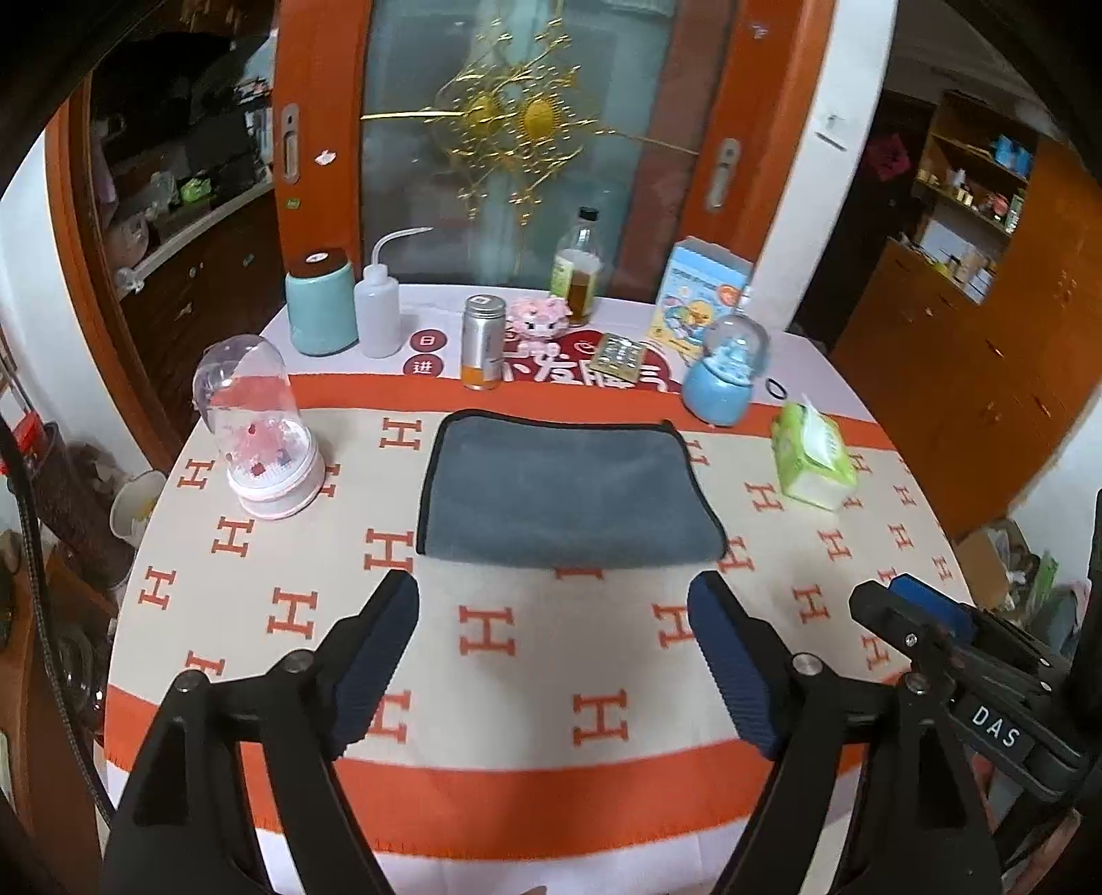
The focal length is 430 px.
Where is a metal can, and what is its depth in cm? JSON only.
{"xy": [483, 312], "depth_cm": 45.8}
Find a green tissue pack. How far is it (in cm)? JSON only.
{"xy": [817, 474], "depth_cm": 45.3}
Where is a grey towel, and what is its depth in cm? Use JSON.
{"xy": [514, 492], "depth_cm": 41.6}
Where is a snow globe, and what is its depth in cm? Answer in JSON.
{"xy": [246, 405], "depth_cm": 28.4}
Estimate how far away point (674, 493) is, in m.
0.445
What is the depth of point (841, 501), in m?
0.470
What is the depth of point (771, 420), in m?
0.596
